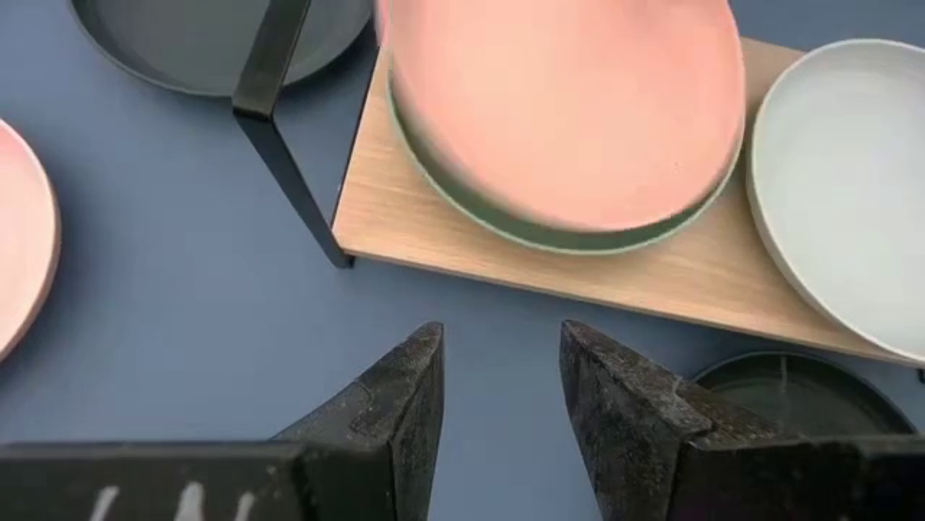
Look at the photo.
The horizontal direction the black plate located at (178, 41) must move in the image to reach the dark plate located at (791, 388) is right.
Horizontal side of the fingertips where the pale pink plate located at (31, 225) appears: left
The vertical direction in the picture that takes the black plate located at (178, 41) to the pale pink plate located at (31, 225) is down.
